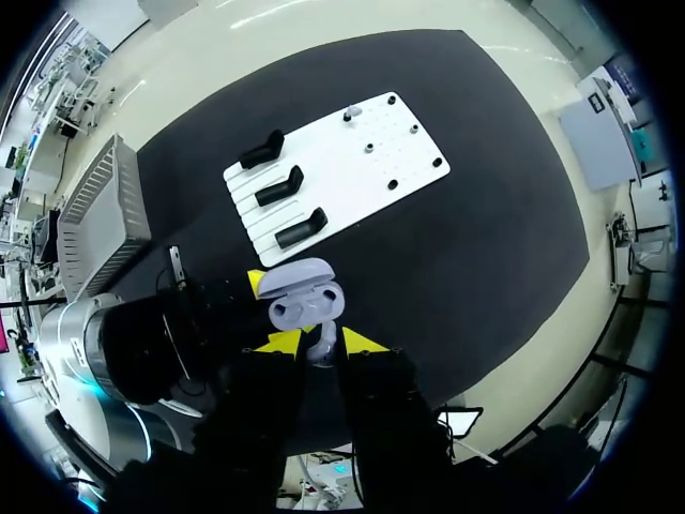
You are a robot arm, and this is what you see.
| closer to camera (the spot at pixel (256, 165) vs the spot at pixel (315, 293)) | the spot at pixel (315, 293) |
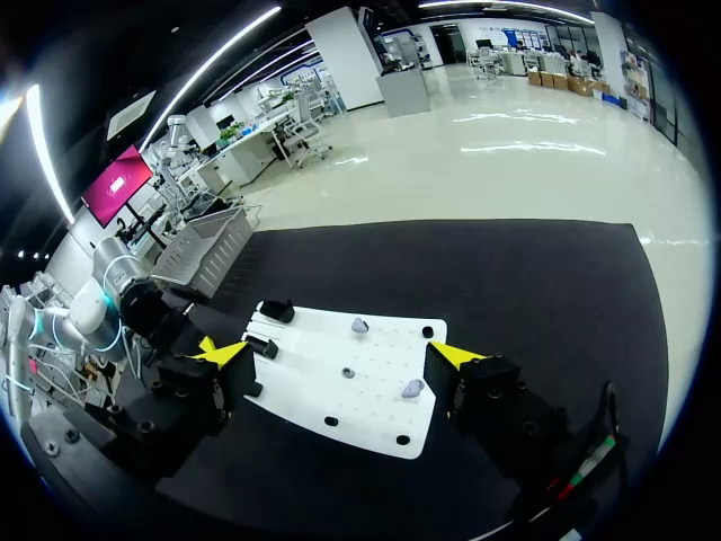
| closer to camera (the spot at pixel (401, 80) vs the board at (372, 410)) | the board at (372, 410) |
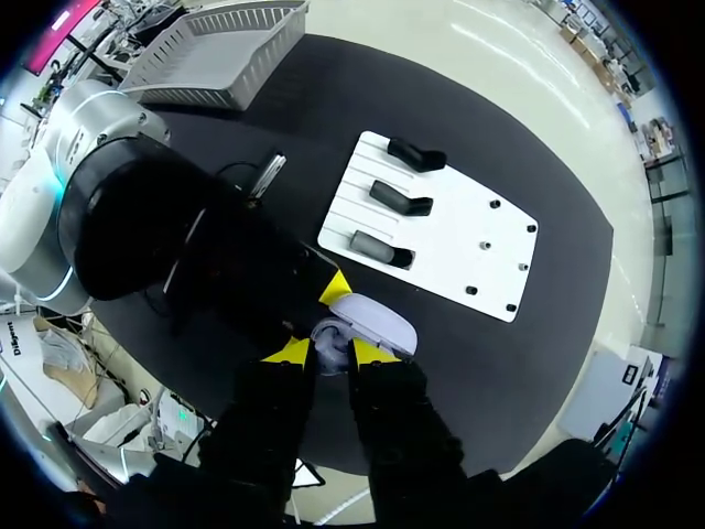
| closer to camera (the case at (375, 320) vs the plate at (463, 231)) | the case |
